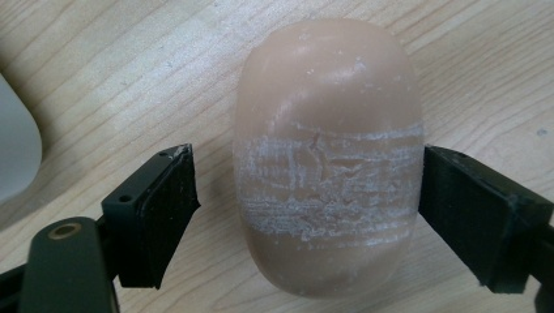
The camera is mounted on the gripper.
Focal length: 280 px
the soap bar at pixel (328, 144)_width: 5 centimeters
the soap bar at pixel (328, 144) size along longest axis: 8 centimeters
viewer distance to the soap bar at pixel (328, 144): 7 centimeters
